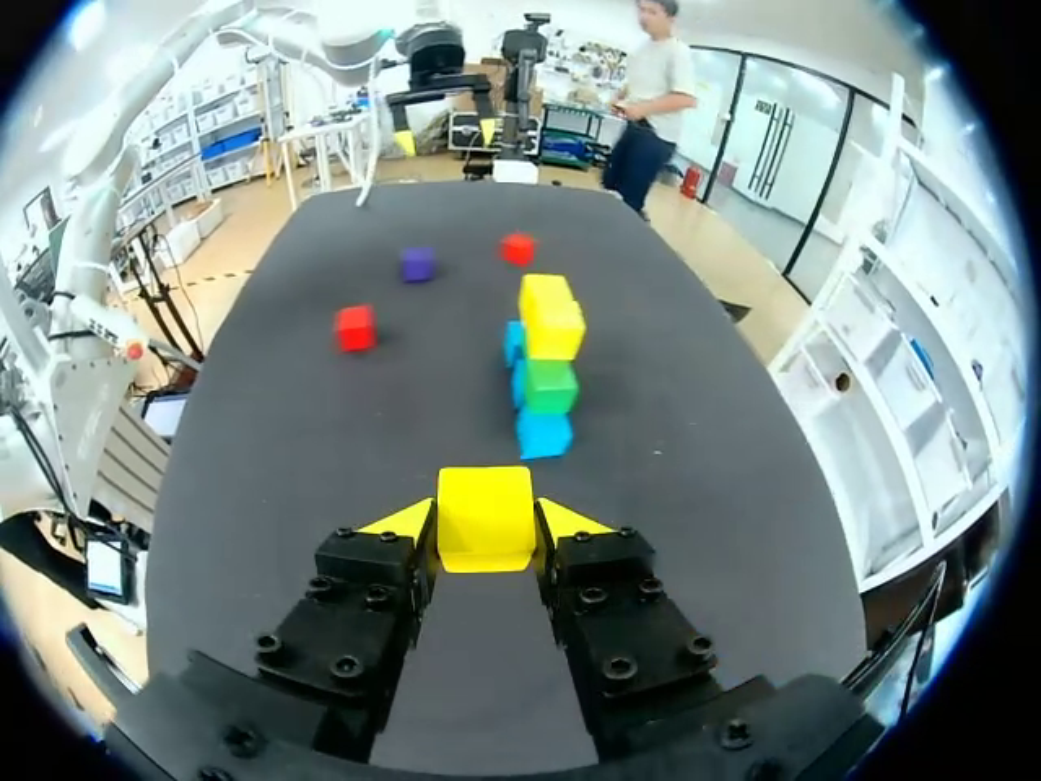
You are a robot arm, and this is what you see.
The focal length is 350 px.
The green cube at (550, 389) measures 3 cm across.
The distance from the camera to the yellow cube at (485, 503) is 10 cm.
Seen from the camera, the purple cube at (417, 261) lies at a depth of 36 cm.
